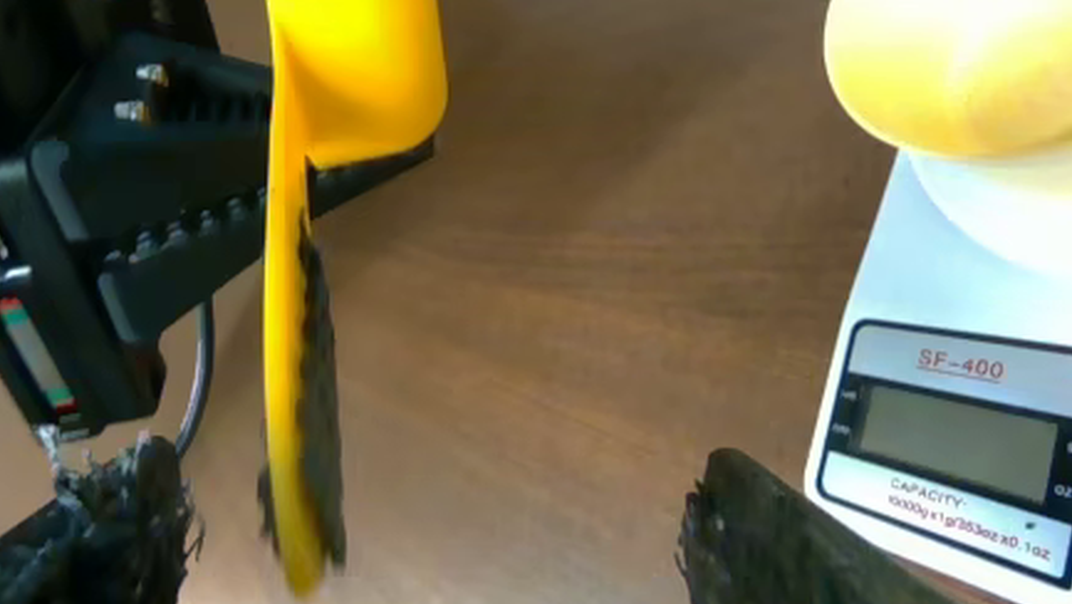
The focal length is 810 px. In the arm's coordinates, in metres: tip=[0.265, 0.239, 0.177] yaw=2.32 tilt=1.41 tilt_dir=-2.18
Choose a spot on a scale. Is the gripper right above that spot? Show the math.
Scale: pixel (1028, 449)
Going straight down, the gripper lands: below the picture
Offset right in the picture ≈ 0.018 m
Offset up in the picture ≈ 0.061 m
Picture right, in the arm's axes = (cos(yaw), sin(yaw)) = (cos(2.32), sin(2.32)) = (-0.681, 0.732)
Picture up, in the arm's axes = (-sin(yaw), cos(yaw)) = (-0.732, -0.681)
Move = offset right × picture right + offset up × picture up = 0.018 × (-0.681, 0.732) + 0.061 × (-0.732, -0.681) = (-0.057, -0.028) m
New position = tip + move = (0.265, 0.239) + (-0.057, -0.028) = (0.208, 0.211) m
Length of the move = √((-0.057)² + (-0.028)²) = 0.064 m
Lined up (within 0.02 m)? 0.064 ≥ 0.02, so no
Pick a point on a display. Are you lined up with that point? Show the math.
Display: pixel (974, 441)
Going straight down, the gripper lands: below the picture
Offset right in the picture ≈ 0.008 m
Offset up in the picture ≈ 0.069 m
Picture right, in the arm's axes = (cos(yaw), sin(yaw)) = (cos(2.32), sin(2.32)) = (-0.681, 0.732)
Picture up, in the arm's axes = (-sin(yaw), cos(yaw)) = (-0.732, -0.681)
Move = offset right × picture right + offset up × picture up = 0.008 × (-0.681, 0.732) + 0.069 × (-0.732, -0.681) = (-0.056, -0.041) m
New position = tip + move = (0.265, 0.239) + (-0.056, -0.041) = (0.209, 0.198) m
Length of the move = √((-0.056)² + (-0.041)²) = 0.069 m
Lined up (within 0.02 m)? 0.069 ≥ 0.02, so no
